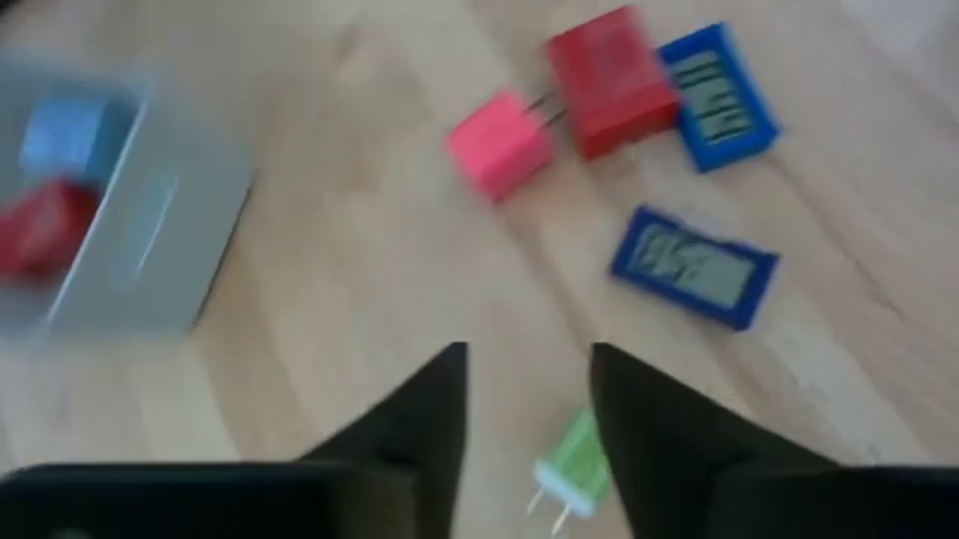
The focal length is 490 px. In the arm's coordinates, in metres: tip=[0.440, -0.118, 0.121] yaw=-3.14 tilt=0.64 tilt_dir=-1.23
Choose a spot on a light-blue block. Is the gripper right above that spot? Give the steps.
Light-blue block: at (60, 135)
Going straight down, the gripper lands at: (569, 377)
Offset right in the picture ≈ -0.293 m
Offset up in the picture ≈ 0.144 m
Picture right, in the arm's axes = (cos(yaw), sin(yaw)) = (cos(-3.14), sin(-3.14)) = (-1.000, -0.002)
Picture up, in the arm's axes = (-sin(yaw), cos(yaw)) = (0.002, -1.000)
Move = offset right × picture right + offset up × picture up = -0.293 × (-1.000, -0.002) + 0.144 × (0.002, -1.000) = (0.293, -0.143) m
Target = tip + move = (0.440, -0.118) + (0.293, -0.143) = (0.733, -0.261) m
Length of the move = √(0.293² + (-0.143)²) = 0.326 m
Lined up (within 0.02 m)? 0.326 ≥ 0.02, so no
